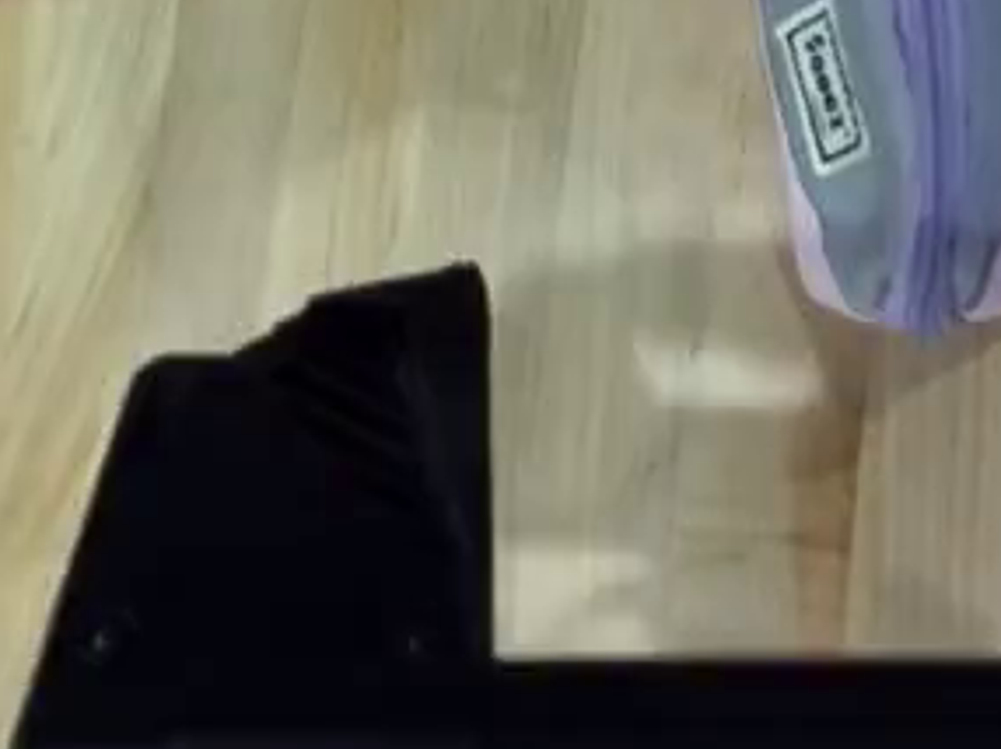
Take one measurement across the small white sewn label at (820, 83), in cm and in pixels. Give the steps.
Physical span ≈ 3.9 cm
Opposite edges: (801, 10), (843, 166)
Apparent span = √((843 - 801)² + (166 - 10)²) = 162 px
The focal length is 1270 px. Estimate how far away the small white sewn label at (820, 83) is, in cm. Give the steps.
Distance from the camera = focal length · physical span / apparent span = 1270 · 3.9 / 162 = 30.6 cm
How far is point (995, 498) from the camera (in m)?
0.33
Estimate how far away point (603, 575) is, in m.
0.36
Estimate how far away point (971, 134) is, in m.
0.26
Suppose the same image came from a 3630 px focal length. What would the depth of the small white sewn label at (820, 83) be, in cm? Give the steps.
Distance from the camera = focal length · physical span / apparent span = 3630 · 3.9 / 162 = 87.4 cm
